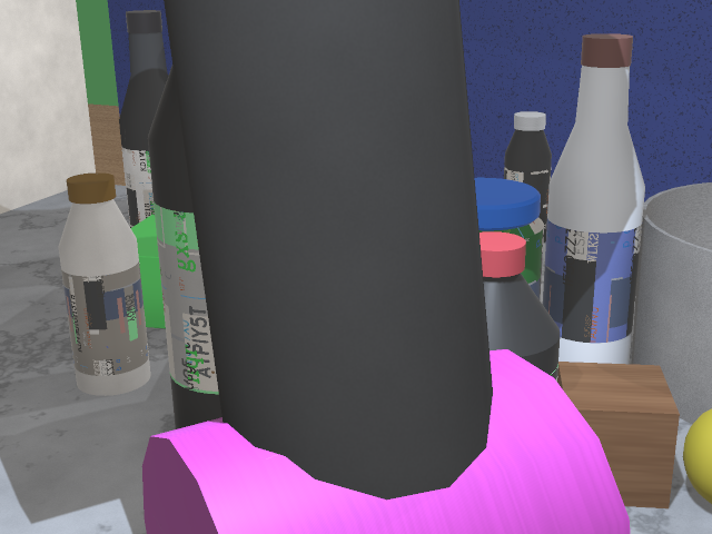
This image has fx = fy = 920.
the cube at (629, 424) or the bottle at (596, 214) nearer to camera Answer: That's the cube.
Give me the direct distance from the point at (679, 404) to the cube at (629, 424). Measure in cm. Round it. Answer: About 12 cm.
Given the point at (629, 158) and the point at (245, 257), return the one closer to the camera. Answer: The point at (245, 257) is in front.
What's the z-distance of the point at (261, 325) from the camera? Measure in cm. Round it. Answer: The point at (261, 325) sits about 21 cm away.
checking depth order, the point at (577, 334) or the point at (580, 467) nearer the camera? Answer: The point at (580, 467) is closer to the camera.
